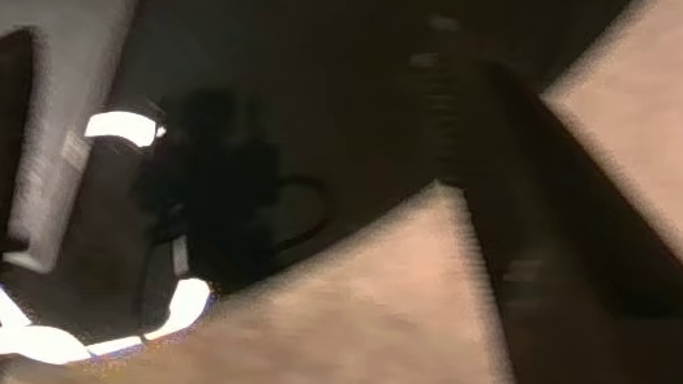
point column 263, row 26 z distance from camera	36 centimetres
point column 76, row 25 z distance from camera	35 centimetres
point column 657, row 138 z distance from camera	86 centimetres
point column 420, row 297 z distance from camera	84 centimetres
point column 185, row 307 z distance from camera	37 centimetres
